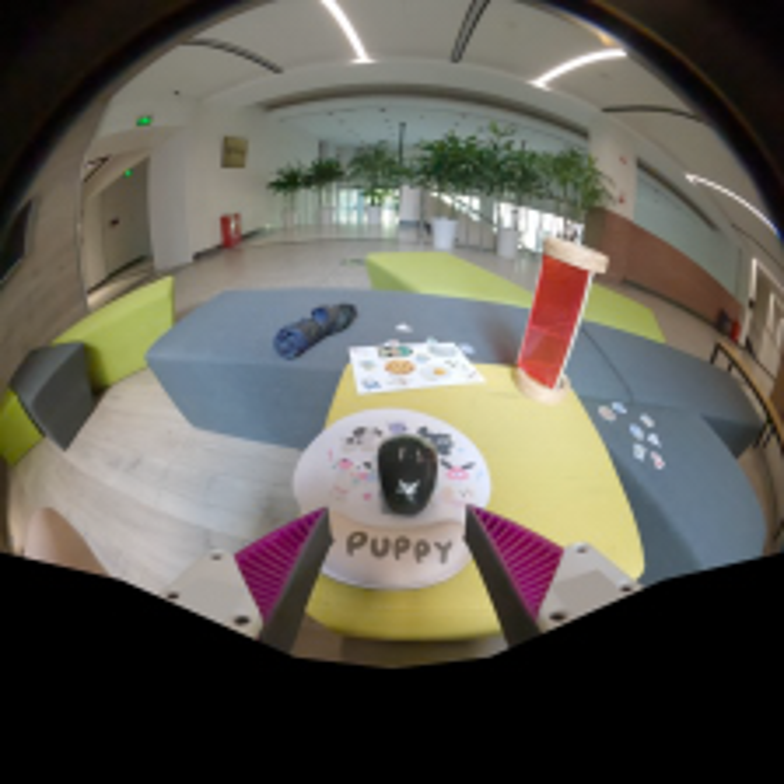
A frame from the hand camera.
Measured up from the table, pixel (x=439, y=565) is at 19 mm.
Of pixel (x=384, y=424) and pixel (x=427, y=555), pixel (x=427, y=555) is higher.
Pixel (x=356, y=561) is 15 mm above the table.
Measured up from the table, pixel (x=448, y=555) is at 20 mm.
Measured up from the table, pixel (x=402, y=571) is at 17 mm.
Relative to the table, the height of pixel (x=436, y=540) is 21 mm.
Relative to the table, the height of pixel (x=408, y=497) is 29 mm.
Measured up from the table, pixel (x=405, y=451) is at 48 mm.
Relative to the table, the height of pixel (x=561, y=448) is 0 mm.
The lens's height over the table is 281 mm.
